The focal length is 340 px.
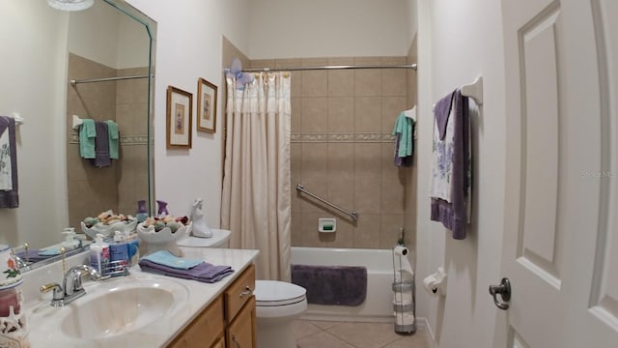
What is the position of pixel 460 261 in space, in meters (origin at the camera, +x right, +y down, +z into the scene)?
(0.79, 0.45, 1.78)

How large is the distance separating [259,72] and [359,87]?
3.73ft

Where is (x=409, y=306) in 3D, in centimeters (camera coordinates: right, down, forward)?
(78, 103, 265)

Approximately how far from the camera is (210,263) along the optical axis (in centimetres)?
148

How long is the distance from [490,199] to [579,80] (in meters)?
0.82

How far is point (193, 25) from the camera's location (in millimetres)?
2223

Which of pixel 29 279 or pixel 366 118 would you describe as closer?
pixel 29 279

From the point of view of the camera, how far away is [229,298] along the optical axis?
1.32 metres

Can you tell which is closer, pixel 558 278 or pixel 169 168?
pixel 558 278

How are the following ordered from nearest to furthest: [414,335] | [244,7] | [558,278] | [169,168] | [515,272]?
1. [558,278]
2. [515,272]
3. [169,168]
4. [414,335]
5. [244,7]

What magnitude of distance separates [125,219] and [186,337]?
81 centimetres

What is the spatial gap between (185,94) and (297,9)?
75.6 inches

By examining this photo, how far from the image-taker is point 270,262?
2.74m

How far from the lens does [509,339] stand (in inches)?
40.3

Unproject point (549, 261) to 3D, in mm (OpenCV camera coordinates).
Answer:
(584, 212, 828)

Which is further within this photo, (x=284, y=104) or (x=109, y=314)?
(x=284, y=104)

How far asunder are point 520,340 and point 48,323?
132 centimetres

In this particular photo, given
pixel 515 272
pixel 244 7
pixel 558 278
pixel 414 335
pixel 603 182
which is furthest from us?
pixel 244 7

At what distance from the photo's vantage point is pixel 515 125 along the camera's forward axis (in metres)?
0.99

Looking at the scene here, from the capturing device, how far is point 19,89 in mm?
1094

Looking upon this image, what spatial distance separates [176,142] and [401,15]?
256cm

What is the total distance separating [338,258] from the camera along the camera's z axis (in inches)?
136

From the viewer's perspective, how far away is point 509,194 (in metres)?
1.03
